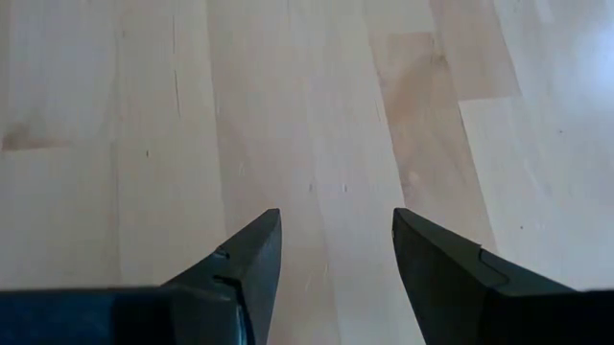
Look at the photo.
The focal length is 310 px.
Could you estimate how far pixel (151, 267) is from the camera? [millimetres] 139
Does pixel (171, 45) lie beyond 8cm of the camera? Yes
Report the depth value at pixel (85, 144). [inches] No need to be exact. 6
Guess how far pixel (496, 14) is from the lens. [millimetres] 209
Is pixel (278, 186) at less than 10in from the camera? Yes
